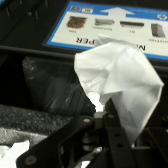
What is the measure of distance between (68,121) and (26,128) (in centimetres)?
5.4

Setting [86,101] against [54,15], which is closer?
[54,15]

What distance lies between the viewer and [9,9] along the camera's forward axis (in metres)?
0.454

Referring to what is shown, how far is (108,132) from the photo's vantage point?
0.326 ft

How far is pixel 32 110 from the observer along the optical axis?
23.7cm

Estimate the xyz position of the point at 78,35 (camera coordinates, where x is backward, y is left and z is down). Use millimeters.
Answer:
(-393, 13, -112)

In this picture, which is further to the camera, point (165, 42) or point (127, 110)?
point (165, 42)

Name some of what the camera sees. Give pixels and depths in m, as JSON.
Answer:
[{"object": "bin", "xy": [50, 86], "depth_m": 0.593}]

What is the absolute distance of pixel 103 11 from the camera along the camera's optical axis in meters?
0.474

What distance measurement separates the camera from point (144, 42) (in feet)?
1.242

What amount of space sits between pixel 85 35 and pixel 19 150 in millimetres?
272

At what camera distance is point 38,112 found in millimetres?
235

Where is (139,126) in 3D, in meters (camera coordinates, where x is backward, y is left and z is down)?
(-0.120, -0.039, 0.030)

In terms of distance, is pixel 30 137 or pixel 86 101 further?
pixel 86 101

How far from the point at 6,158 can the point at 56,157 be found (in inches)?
6.56

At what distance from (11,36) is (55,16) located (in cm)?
13.0

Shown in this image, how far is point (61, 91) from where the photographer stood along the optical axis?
0.665 metres

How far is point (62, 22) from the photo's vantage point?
1.411 feet
